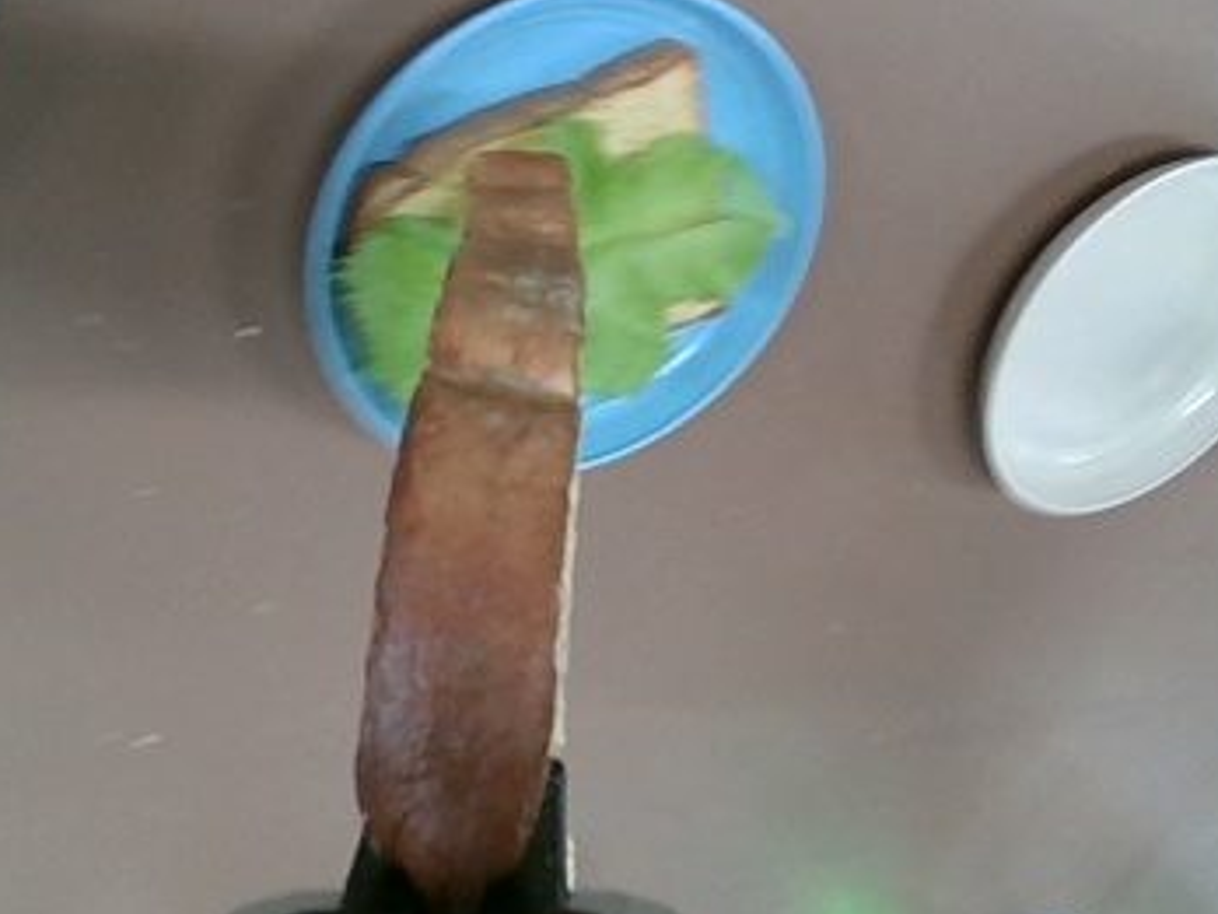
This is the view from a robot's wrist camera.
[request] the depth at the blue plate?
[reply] 52 cm
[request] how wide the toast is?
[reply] 2 cm
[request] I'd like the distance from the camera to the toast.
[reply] 13 cm
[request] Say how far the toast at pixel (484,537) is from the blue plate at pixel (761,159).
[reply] 41 cm
